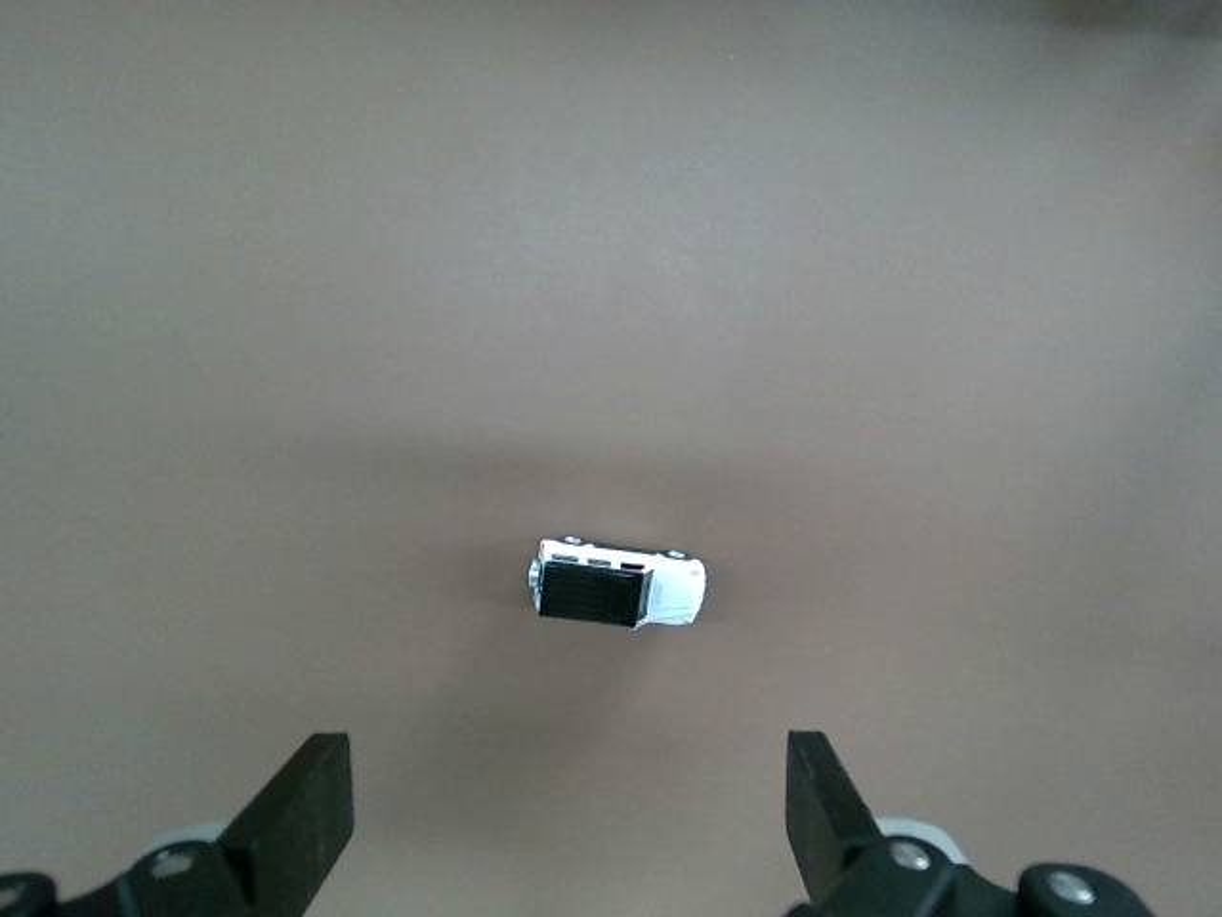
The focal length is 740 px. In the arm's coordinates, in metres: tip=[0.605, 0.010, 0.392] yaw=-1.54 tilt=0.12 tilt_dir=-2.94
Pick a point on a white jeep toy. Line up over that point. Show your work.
White jeep toy: at (615, 587)
Spot straight below the gripper: (591, 440)
Offset right in the image ≈ 0.014 m
Offset up in the image ≈ -0.088 m
Image right, in the arm's axes = (cos(yaw), sin(yaw)) = (cos(-1.54), sin(-1.54)) = (0.031, -1.000)
Image up, in the arm's axes = (-sin(yaw), cos(yaw)) = (1.000, 0.031)
Move = offset right × image right + offset up × image up = 0.014 × (0.031, -1.000) + (-0.088) × (1.000, 0.031) = (-0.088, -0.017) m
Target = tip + move = (0.605, 0.010) + (-0.088, -0.017) = (0.517, -0.007) m
Length of the move = √((-0.088)² + (-0.017)²) = 0.090 m
Lined up before the move (within 0.02 m)? 0.090 ≥ 0.02, so no
